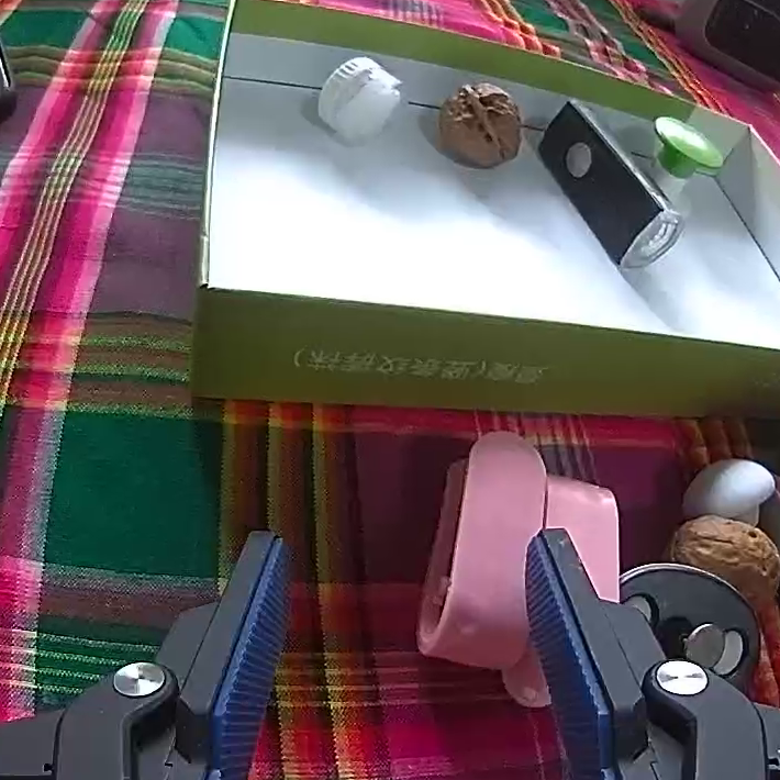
- Should the box at <379, 271> go down or up in the frame in order to reach the walnut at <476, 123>?
- up
- Considering only width, is the walnut too wide to pass between fingers opened to 5 cm?
- no
